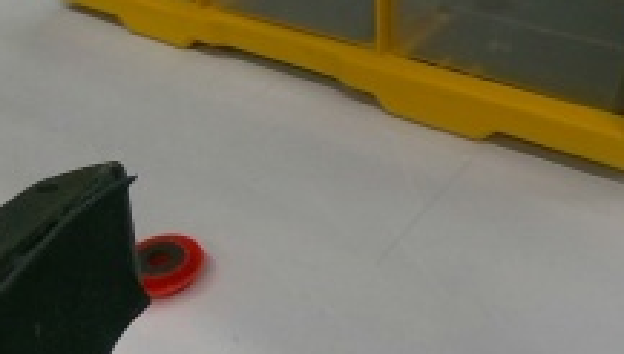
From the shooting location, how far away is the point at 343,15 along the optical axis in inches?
11.93

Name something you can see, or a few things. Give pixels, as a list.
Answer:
- red ring (168,263)

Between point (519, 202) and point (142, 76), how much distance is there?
21.5 centimetres

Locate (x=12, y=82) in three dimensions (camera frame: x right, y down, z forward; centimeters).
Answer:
(-15.8, -5.1, 35.2)

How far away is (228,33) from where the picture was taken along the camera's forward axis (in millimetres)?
348

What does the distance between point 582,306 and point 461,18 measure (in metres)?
0.132

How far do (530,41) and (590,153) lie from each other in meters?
0.053

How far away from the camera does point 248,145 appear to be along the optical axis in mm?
289

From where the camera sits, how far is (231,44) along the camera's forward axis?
352mm

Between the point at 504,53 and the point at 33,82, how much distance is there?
24.7cm

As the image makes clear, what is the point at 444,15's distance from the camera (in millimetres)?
269

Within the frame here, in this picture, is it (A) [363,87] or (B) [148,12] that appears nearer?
(A) [363,87]

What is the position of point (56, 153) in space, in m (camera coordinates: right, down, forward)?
(-0.112, -0.010, 0.293)

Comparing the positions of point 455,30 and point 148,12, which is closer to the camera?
point 455,30

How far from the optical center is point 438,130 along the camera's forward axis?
0.288 metres

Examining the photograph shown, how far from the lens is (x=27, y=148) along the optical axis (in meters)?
0.299

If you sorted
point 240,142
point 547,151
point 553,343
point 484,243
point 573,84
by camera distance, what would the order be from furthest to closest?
point 240,142
point 547,151
point 573,84
point 484,243
point 553,343

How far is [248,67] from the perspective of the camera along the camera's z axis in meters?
0.352
